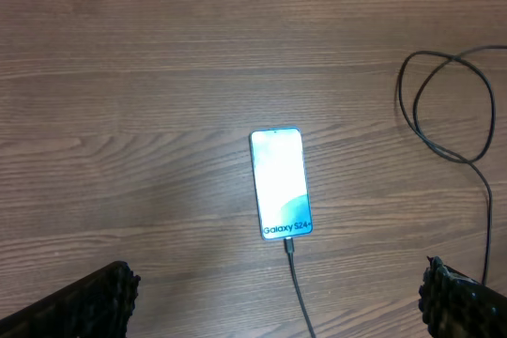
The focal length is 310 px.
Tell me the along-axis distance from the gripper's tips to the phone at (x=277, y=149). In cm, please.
34.3
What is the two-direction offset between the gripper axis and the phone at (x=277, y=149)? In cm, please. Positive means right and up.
-0.6, -9.8
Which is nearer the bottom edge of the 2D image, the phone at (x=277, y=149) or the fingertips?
the fingertips
